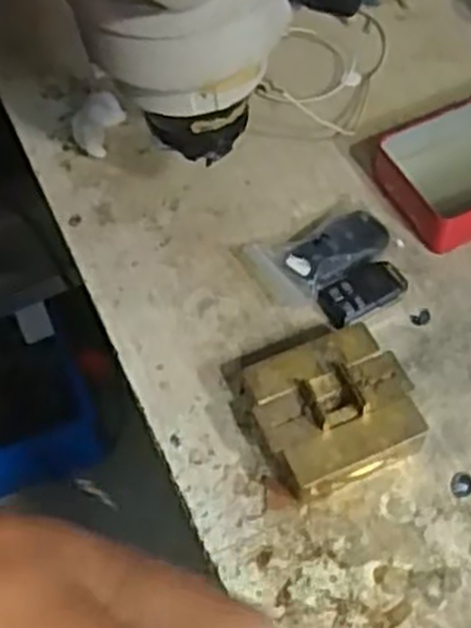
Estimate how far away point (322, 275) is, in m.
0.528
